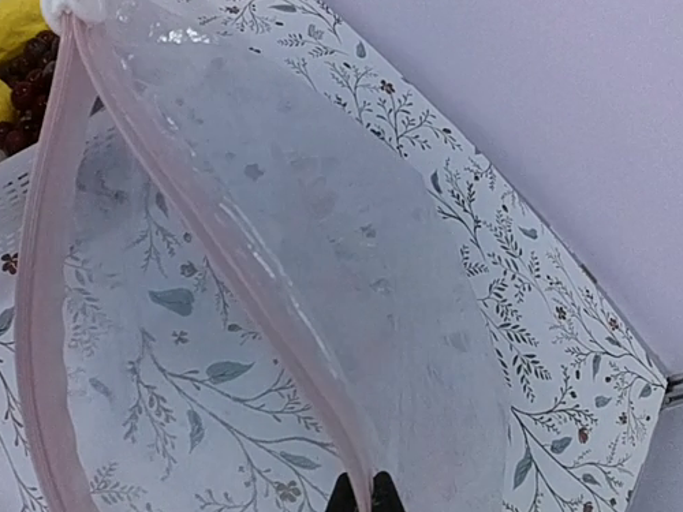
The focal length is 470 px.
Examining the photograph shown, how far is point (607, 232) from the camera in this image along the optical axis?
45.8cm

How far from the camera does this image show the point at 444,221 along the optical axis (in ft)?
1.39

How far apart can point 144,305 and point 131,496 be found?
0.413ft

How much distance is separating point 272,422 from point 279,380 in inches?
1.17

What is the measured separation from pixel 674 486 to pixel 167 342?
0.54 metres

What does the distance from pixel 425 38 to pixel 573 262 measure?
297 mm

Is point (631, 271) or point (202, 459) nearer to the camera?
point (202, 459)

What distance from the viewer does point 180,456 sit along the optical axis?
0.863 ft

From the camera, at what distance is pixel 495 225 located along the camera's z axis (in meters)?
0.45

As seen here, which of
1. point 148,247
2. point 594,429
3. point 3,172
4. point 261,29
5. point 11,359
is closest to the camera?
point 3,172

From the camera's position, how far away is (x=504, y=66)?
42.7cm

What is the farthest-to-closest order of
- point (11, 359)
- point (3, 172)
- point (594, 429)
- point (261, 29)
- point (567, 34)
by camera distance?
point (261, 29)
point (594, 429)
point (567, 34)
point (11, 359)
point (3, 172)

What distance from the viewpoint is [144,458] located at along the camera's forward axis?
254 mm

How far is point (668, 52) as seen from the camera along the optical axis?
30.9 cm

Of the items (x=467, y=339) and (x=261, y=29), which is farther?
(x=261, y=29)

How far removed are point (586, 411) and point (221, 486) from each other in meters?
0.34

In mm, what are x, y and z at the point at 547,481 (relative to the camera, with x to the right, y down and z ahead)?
(180, 200, 351)

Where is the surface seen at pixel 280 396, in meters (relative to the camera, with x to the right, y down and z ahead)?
(-0.041, 0.095, 0.304)

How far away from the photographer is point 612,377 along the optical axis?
17.00 inches

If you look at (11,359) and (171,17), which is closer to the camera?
(11,359)

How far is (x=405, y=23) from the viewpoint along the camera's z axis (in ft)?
1.53

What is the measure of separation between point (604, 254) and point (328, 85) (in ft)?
1.18

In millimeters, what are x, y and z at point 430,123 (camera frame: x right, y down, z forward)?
(94, -141, 474)
